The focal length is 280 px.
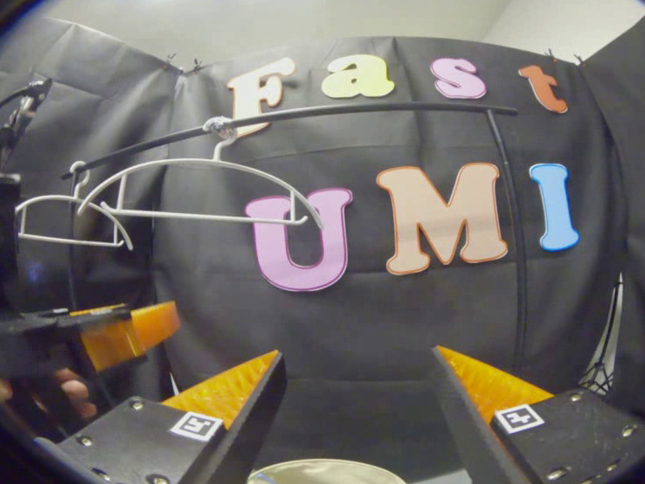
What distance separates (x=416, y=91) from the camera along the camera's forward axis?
0.726 m

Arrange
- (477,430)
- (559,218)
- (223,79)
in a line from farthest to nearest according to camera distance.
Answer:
(223,79) > (559,218) > (477,430)

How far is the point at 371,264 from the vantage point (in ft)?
2.302

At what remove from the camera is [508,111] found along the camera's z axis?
36.5 cm

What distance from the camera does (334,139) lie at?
29.17 inches

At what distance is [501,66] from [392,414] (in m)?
1.412

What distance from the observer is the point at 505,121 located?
655mm

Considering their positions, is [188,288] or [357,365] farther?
[188,288]

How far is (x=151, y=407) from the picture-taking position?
72 millimetres

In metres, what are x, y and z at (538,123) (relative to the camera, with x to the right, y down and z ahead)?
(0.702, -0.452, 0.629)

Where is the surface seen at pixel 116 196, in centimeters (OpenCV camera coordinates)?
(-58.2, -14.1, 61.0)

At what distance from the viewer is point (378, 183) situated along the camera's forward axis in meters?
0.685

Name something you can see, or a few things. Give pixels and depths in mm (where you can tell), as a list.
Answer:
- black rail [351, 108]: 391 mm
- round cream laundry hamper [316, 480]

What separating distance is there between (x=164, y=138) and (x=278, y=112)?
0.707 ft

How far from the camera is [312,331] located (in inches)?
28.42

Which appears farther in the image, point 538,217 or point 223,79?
point 223,79

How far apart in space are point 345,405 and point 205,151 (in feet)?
3.311

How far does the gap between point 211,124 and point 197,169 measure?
0.479 meters
